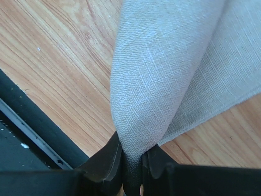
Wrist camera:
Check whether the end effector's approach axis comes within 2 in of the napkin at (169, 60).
no
